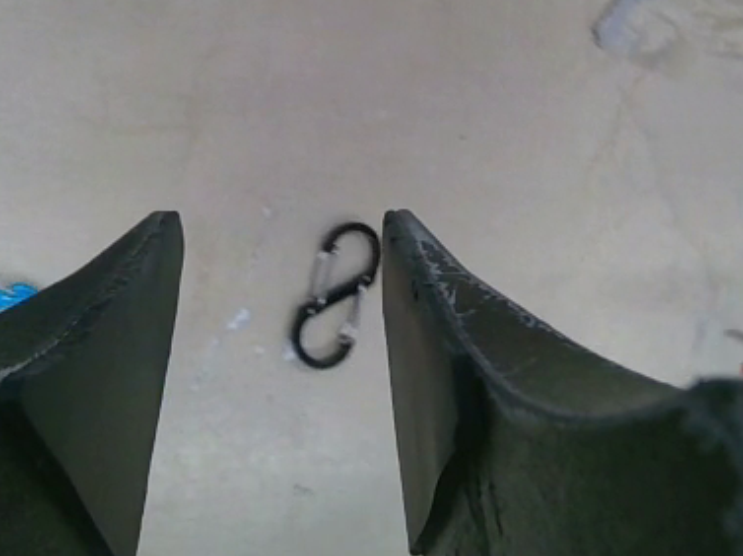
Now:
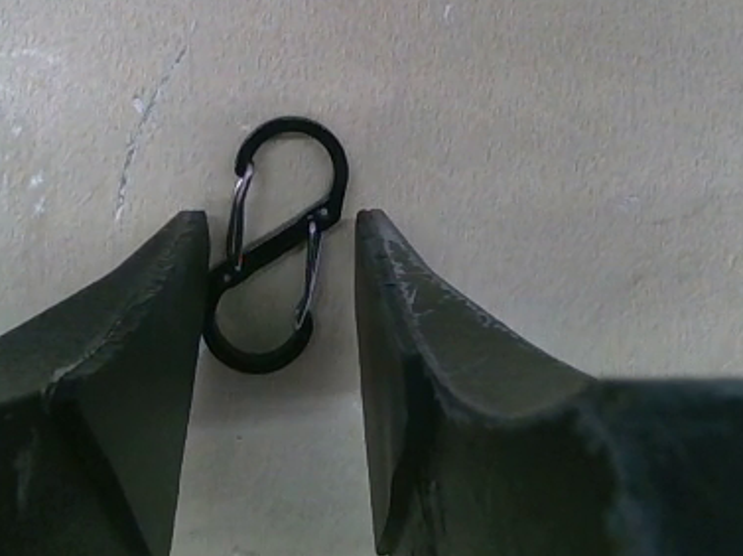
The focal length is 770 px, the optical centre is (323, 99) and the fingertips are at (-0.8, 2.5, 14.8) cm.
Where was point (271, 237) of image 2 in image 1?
[337, 288]
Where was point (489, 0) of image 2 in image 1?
[452, 164]
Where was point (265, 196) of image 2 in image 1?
[336, 265]
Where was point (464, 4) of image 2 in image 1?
[439, 166]
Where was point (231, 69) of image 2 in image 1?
[320, 194]
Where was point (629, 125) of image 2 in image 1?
[514, 236]
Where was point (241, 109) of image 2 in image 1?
[324, 216]
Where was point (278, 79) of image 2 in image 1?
[345, 201]
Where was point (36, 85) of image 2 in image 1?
[211, 197]
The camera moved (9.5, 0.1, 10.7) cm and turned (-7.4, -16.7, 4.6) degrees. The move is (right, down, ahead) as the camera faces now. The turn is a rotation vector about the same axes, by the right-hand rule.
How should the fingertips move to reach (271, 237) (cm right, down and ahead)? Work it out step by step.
Same point in image 1: (337, 288)
Lens distortion: small
With the camera's turn undone = (337, 288) rotated by (7.4, 16.7, -4.6) degrees = (578, 181)
Shift in x = 578 - 271 = 307 px
Pixels from centre = 578 - 323 = 255 px
Depth = (focal length * move right - pixels from centre * move ahead) / shift = (770 * 9.5 - 255 * 10.7) / 307 = (7315 - 2728.5) / 307 = 4586.5 / 307 = 14.9 cm
Right of the camera = (x - centre x) * depth / focal length = (271 - 323) * 14.9 / 770 = -1.0 cm
Down from the camera = (y - centre y) * depth / focal length = (237 - 99) * 14.9 / 770 = 2.7 cm
Offset = (right, down, depth) - fingertips = (-1.0, 2.7, 14.9) - (-0.8, 2.5, 14.8) = (-0.2, 0.2, 0.1) cm
Between the fingers? yes
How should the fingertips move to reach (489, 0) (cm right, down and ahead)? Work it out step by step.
Same point in image 1: (452, 164)
Lens distortion: small
With the camera's turn undone = (452, 164) rotated by (7.4, 16.7, -4.6) degrees = (703, 44)
Shift in x = 703 - 489 = 214 px
Pixels from centre = 703 - 323 = 380 px
Depth = (focal length * move right - pixels from centre * move ahead) / shift = (770 * 9.5 - 380 * 10.7) / 214 = (7315 - 4066) / 214 = 3249 / 214 = 15.2 cm
Right of the camera = (x - centre x) * depth / focal length = (489 - 323) * 15.2 / 770 = 3.3 cm
Down from the camera = (y - centre y) * depth / focal length = (0 - 99) * 15.2 / 770 = -2.0 cm
Offset = (right, down, depth) - fingertips = (3.3, -2.0, 15.2) - (-0.8, 2.5, 14.8) = (4.1, -4.5, 0.4) cm
Between the fingers? no
